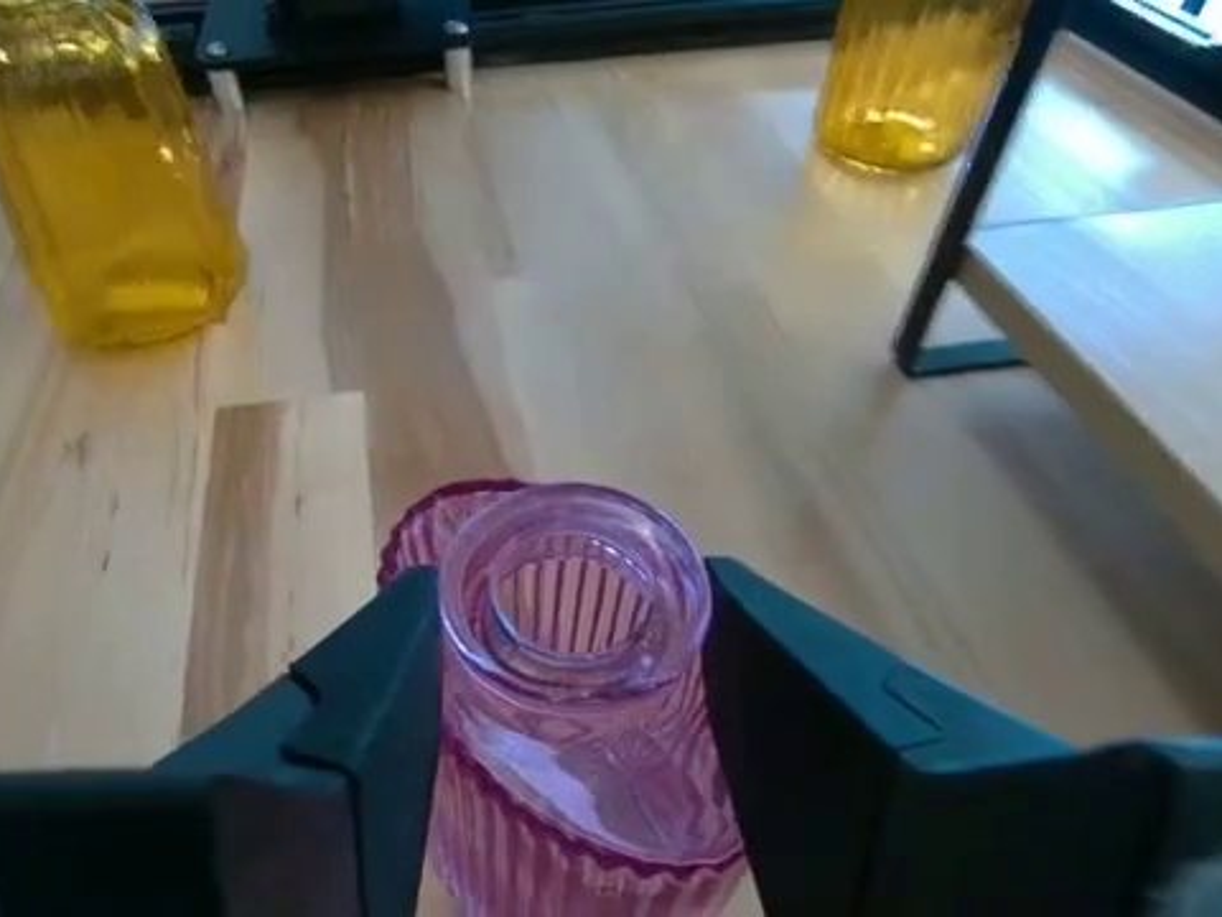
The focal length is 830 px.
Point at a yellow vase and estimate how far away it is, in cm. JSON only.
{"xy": [62, 77], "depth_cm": 21.5}
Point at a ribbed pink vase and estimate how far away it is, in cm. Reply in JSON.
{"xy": [584, 811], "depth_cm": 9.8}
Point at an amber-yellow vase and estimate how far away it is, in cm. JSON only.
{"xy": [922, 52], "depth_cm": 29.7}
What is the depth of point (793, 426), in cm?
23.3
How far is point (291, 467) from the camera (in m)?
0.23
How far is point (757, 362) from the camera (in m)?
0.25
